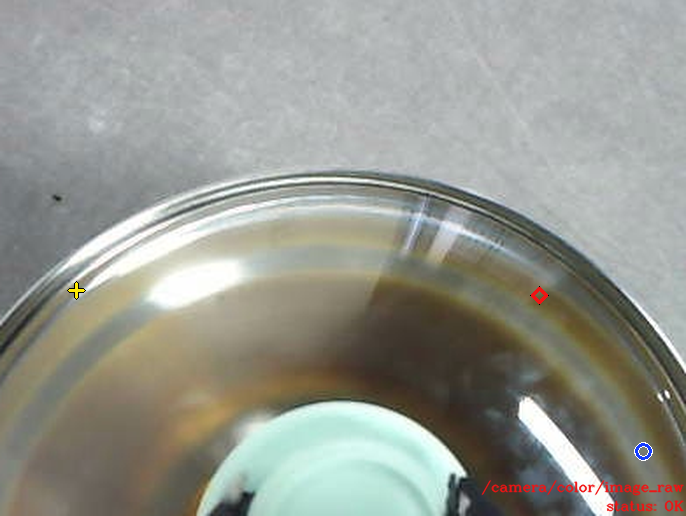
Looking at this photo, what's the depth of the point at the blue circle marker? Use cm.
about 15.8 cm
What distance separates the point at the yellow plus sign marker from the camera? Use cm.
about 15.9 cm
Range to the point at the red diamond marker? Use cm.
about 16.8 cm
